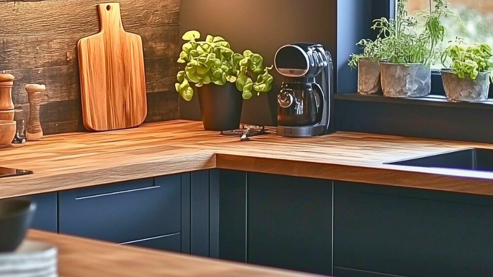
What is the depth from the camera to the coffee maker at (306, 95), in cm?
445.7
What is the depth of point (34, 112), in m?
4.438
